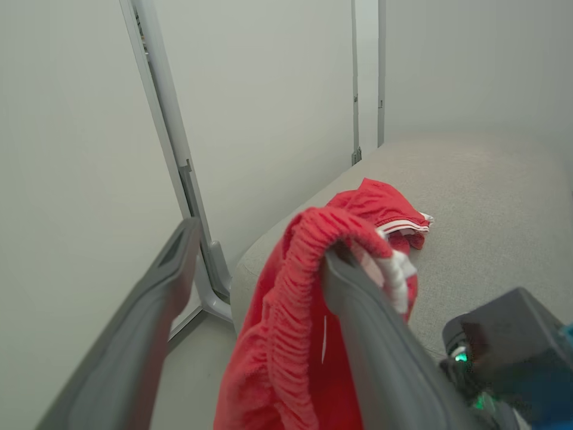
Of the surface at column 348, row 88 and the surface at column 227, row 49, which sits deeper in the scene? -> surface at column 348, row 88
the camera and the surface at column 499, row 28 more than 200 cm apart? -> no
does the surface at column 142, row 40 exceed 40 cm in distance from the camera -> yes
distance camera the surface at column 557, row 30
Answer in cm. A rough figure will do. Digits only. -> 87
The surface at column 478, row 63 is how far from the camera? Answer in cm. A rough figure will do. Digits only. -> 104
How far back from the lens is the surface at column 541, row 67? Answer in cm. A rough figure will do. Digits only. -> 94
